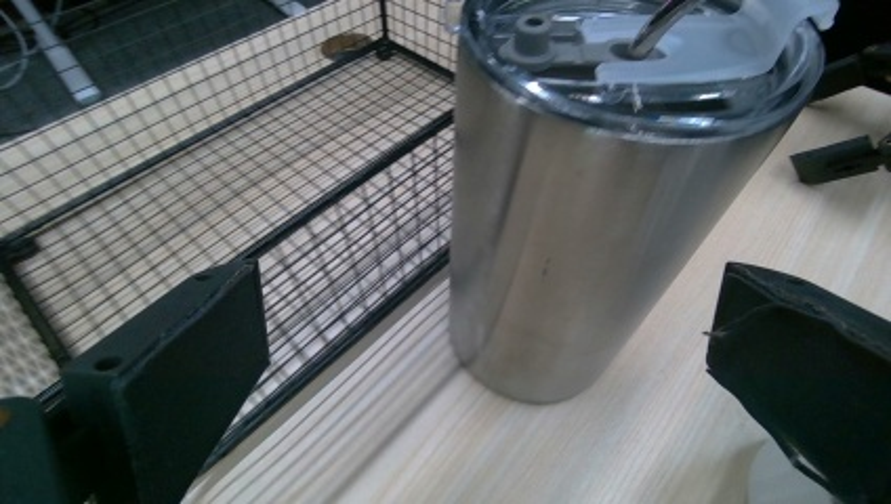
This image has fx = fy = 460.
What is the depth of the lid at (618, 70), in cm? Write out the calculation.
Physical size ≈ 8.2 cm
Edge pixels: (486, 70), (820, 70)
Size in pixels = 820 − 486 = 334 px
Distance from the camera = focal length × physical size / size in pixels = 460 × 8.2 / 334 = 11.3 cm
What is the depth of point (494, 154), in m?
0.123
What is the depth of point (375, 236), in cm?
27.8
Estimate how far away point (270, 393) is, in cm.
22.2
